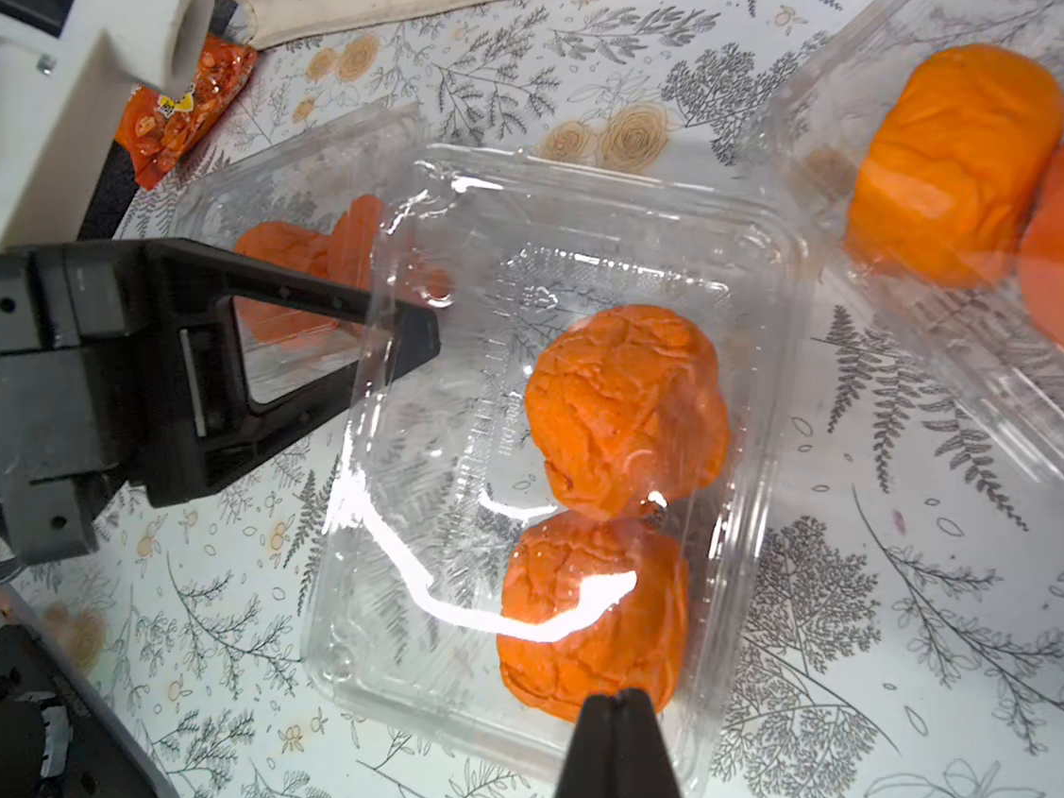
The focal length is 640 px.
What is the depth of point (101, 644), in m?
0.381
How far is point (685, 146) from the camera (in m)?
0.317
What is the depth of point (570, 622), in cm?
18.9
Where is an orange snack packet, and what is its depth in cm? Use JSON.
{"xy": [160, 123], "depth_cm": 49.8}
